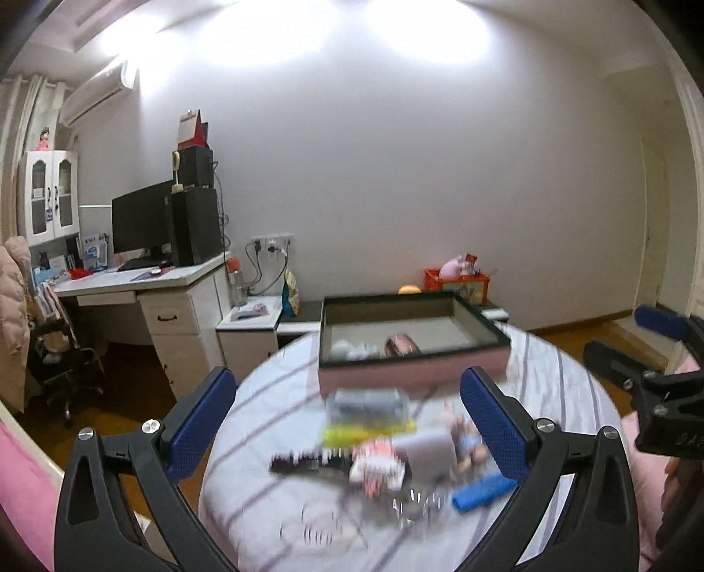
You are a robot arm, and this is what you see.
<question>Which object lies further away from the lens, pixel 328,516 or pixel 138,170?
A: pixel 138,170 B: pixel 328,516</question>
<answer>A</answer>
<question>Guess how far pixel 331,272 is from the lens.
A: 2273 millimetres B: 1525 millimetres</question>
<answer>B</answer>
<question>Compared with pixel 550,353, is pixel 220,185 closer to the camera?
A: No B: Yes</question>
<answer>A</answer>
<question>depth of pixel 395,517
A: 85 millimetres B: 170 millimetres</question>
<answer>B</answer>
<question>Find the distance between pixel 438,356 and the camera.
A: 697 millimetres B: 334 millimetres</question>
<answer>B</answer>
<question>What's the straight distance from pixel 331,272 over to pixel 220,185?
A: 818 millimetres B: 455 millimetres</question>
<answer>A</answer>
